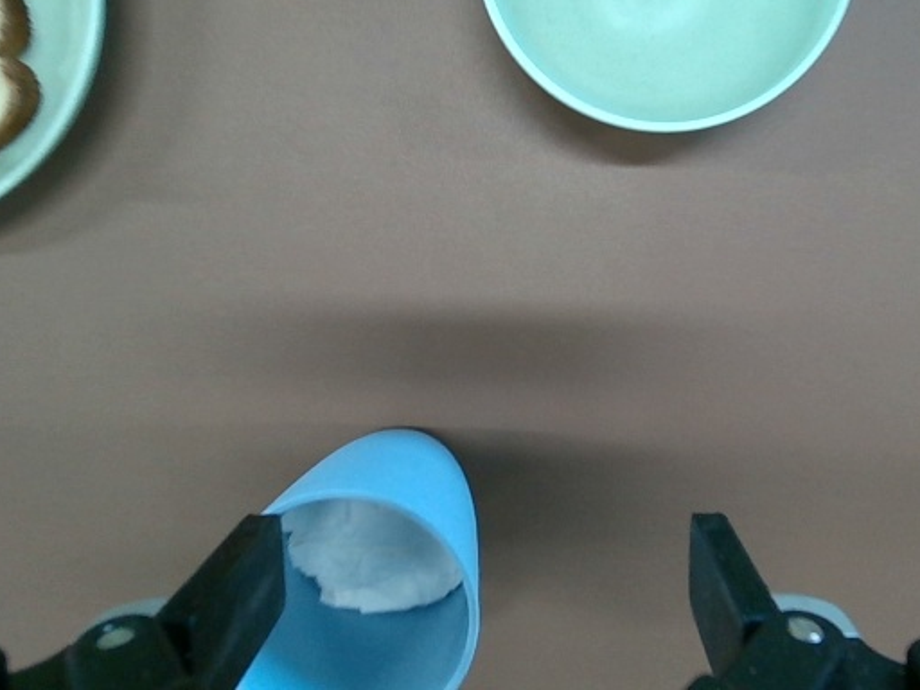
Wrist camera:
Q1. If I tell the robot to shift its gripper leftward in the camera frame, will that help it reach the blue cup?
A1. yes

Q2. Which image half, left or right, should the arm drop a lid in so it is on the other side from the blue cup?
A2. right

